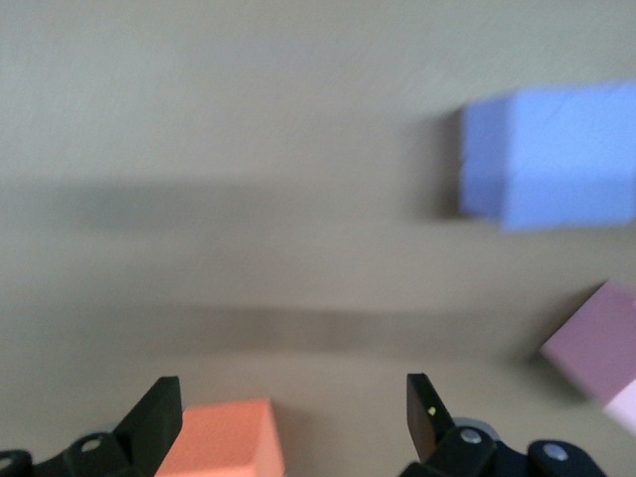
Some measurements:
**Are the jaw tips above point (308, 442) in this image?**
yes

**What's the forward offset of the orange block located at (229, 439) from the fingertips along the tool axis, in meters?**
0.057 meters

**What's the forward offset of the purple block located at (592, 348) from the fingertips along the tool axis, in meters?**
0.049 meters

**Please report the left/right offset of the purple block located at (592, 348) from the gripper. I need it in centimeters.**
right: 16.5 centimeters

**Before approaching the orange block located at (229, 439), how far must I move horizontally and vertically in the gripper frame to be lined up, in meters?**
left: 0.043 meters, then down: 0.066 meters

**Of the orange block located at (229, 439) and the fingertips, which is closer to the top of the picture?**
the fingertips

